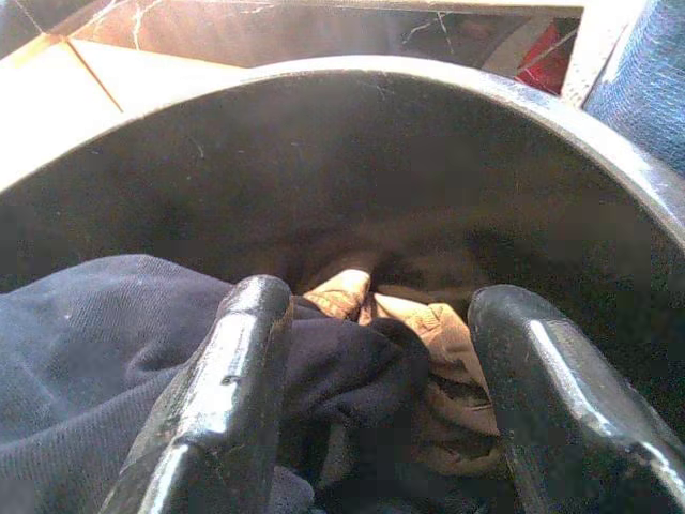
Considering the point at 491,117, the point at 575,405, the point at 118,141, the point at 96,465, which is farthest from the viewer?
the point at 118,141

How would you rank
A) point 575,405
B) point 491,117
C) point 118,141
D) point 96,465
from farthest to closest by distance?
point 118,141, point 491,117, point 96,465, point 575,405

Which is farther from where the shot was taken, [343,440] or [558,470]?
[343,440]

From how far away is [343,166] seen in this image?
0.20 metres

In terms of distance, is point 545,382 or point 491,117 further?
point 491,117

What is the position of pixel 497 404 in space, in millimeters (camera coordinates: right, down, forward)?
(31, 30, 89)

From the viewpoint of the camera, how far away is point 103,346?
0.13 meters

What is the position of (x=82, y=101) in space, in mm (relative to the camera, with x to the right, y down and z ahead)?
(-599, -351, 983)

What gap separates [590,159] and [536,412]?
0.07 m

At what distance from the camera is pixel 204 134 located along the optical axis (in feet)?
0.62

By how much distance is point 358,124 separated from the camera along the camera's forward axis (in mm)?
169

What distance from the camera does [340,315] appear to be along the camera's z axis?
268 millimetres

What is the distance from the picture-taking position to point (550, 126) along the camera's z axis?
11.1 cm

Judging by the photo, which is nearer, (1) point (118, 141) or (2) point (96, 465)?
(2) point (96, 465)

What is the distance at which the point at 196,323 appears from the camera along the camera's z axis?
139 millimetres

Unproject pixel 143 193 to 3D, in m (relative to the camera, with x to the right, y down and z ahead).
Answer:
(-0.100, -0.031, 0.215)

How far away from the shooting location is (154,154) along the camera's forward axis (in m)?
0.20

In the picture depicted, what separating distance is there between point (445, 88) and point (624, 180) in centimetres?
5.7

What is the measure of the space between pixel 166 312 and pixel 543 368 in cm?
11.4

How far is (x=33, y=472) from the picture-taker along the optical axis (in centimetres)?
8.7

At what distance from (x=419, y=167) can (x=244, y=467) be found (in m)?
0.14

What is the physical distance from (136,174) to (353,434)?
0.15 meters

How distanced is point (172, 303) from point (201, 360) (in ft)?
0.27
